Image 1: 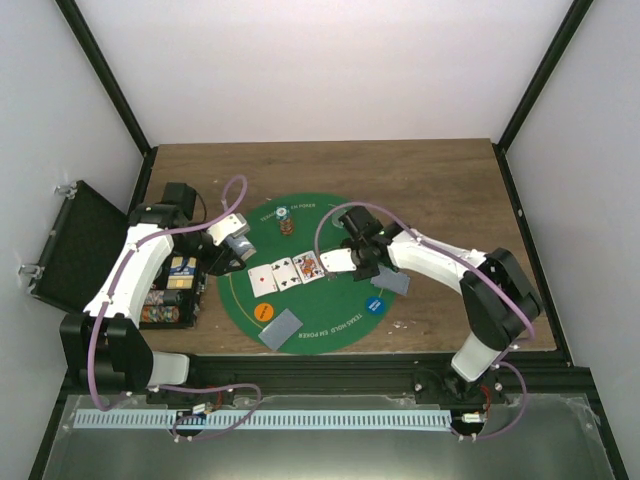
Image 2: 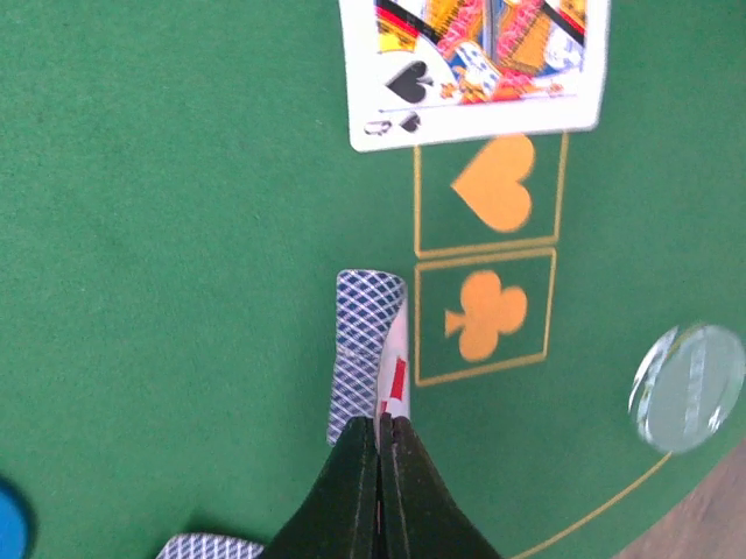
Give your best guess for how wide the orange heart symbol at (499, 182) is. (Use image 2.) 2.8 centimeters
